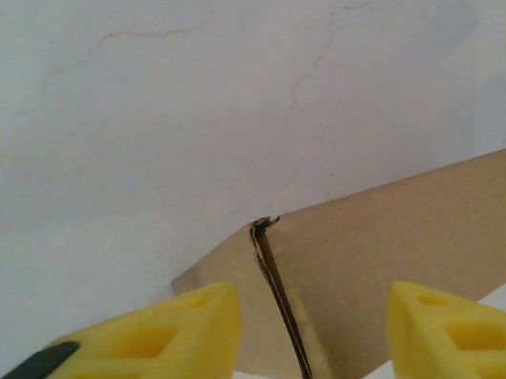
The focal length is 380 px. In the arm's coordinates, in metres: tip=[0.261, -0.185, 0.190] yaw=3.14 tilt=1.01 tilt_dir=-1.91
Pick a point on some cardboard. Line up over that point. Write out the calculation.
Cardboard: at (454, 228)
Spot straight below the gripper: (182, 332)
Offset right in the picture ≈ 0.073 m
Offset up in the picture ≈ 0.032 m
Picture right, in the arm's axes = (cos(yaw), sin(yaw)) = (cos(3.14), sin(3.14)) = (-1.000, 0.002)
Picture up, in the arm's axes = (-sin(yaw), cos(yaw)) = (-0.002, -1.000)
Move = offset right * picture right + offset up * picture up = 0.073 * (-1.000, 0.002) + 0.032 * (-0.002, -1.000) = (-0.073, -0.032) m
Goal = tip + move = (0.261, -0.185) + (-0.073, -0.032) = (0.188, -0.217) m
Distance to move = sqrt((-0.073)^2 + (-0.032)^2) = 0.080 m
Lined up before moving (within 0.02 m)? 0.080 >= 0.02, so no
